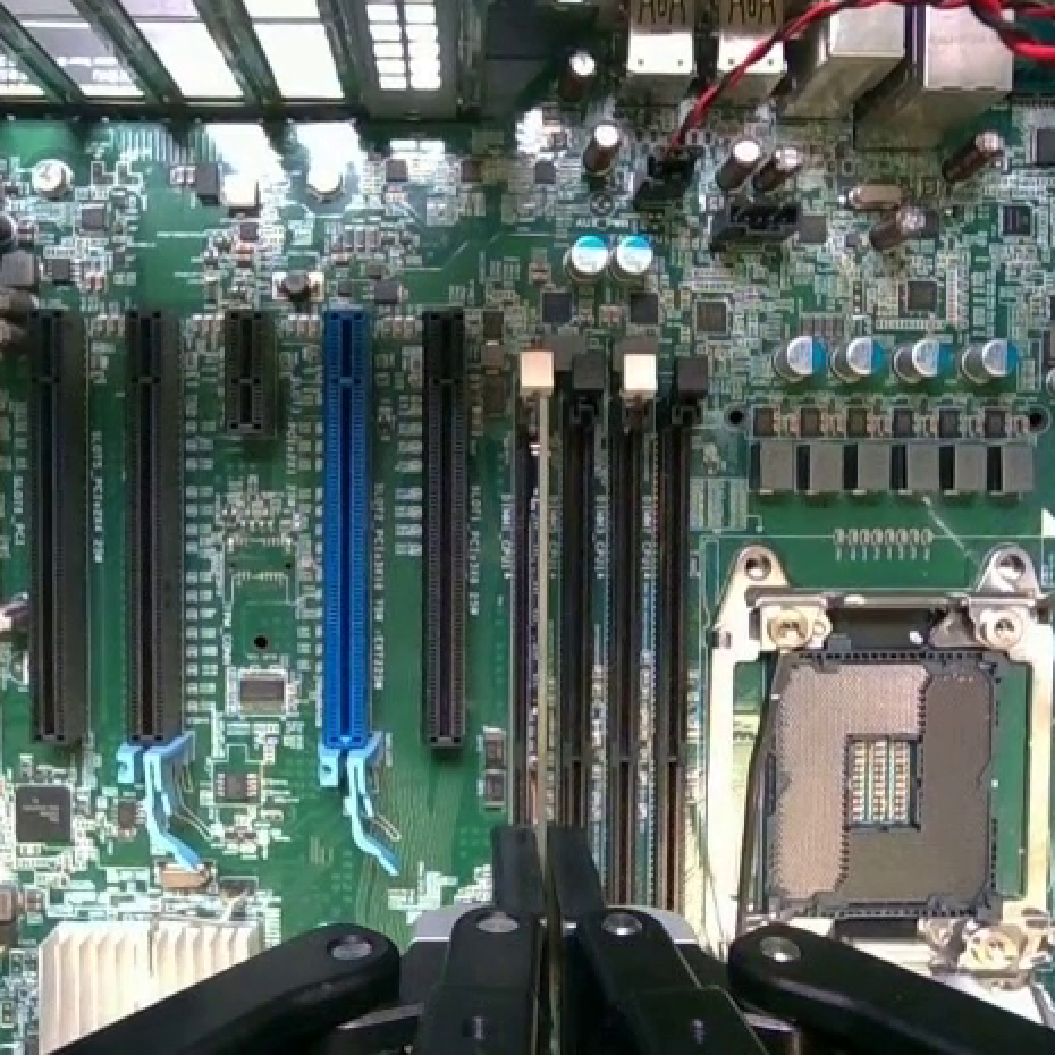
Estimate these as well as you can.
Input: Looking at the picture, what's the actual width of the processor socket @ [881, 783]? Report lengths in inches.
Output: 1.9 inches.
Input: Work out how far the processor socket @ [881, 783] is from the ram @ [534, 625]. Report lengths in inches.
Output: 3.3 inches.
